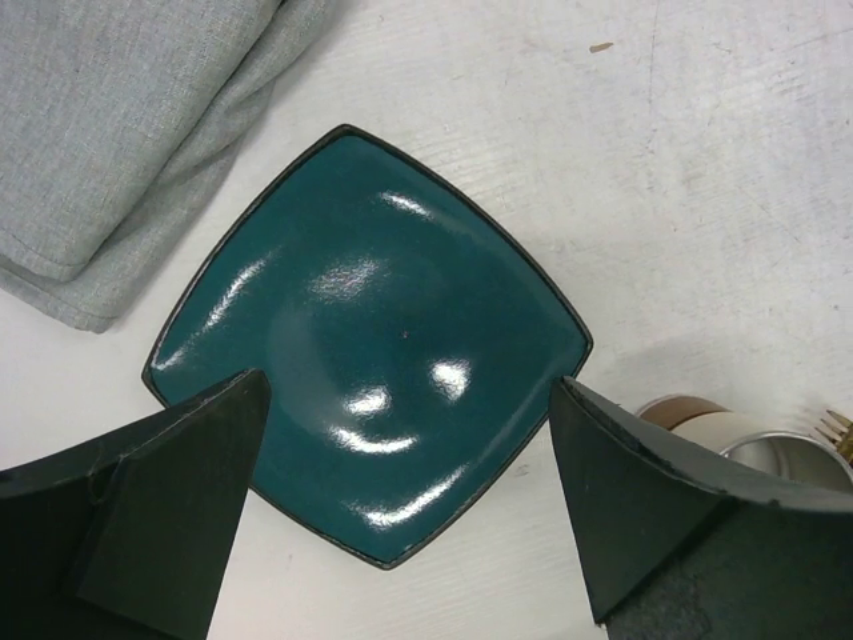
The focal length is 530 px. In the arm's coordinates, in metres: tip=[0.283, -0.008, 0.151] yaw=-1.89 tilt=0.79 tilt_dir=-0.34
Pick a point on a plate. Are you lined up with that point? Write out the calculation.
Plate: pixel (409, 339)
Spot straight below the gripper: (412, 337)
Gap right in the picture ≈ -0.002 m
Gap up in the picture ≈ -0.002 m
Picture right, in the arm's axes = (cos(yaw), sin(yaw)) = (cos(-1.89), sin(-1.89)) = (-0.314, -0.949)
Picture up, in the arm's axes = (-sin(yaw), cos(yaw)) = (0.949, -0.314)
Move = gap right × picture right + gap up × picture up = -0.002 × (-0.314, -0.949) + (-0.002) × (0.949, -0.314) = (-0.001, 0.003) m
Target = tip + move = (0.283, -0.008) + (-0.001, 0.003) = (0.282, -0.005) m
Distance to move = √((-0.001)² + 0.003²) = 0.003 m
Lined up (within 0.02 m)? 0.003 < 0.02, so yes
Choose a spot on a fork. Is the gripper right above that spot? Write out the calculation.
Fork: pixel (836, 430)
Spot straight below the gripper: (412, 337)
Gap right in the picture ≈ 0.239 m
Gap up in the picture ≈ -0.054 m
Picture right, in the arm's axes = (cos(yaw), sin(yaw)) = (cos(-1.89), sin(-1.89)) = (-0.314, -0.949)
Picture up, in the arm's axes = (-sin(yaw), cos(yaw)) = (0.949, -0.314)
Move = gap right × picture right + gap up × picture up = 0.239 × (-0.314, -0.949) + (-0.054) × (0.949, -0.314) = (-0.126, -0.210) m
Target = tip + move = (0.283, -0.008) + (-0.126, -0.210) = (0.157, -0.218) m
Distance to move = √((-0.126)² + (-0.210)²) = 0.245 m
Lined up (within 0.02 m)? 0.245 ≥ 0.02, so no
